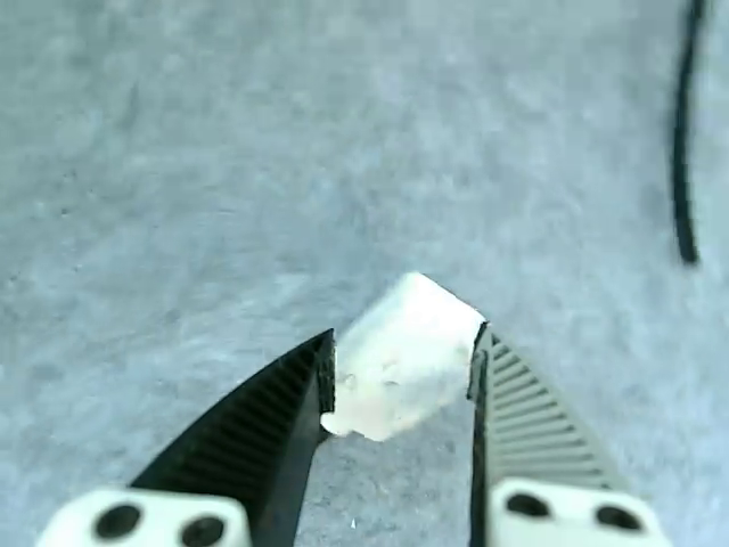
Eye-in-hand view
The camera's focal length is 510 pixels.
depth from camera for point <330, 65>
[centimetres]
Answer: 11.4 centimetres
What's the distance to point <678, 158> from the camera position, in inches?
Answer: 5.1 inches
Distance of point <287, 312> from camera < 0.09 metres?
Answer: No
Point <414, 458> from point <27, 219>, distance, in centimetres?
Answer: 13.7 centimetres
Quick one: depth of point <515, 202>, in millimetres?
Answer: 133 millimetres
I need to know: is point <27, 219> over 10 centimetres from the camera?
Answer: Yes
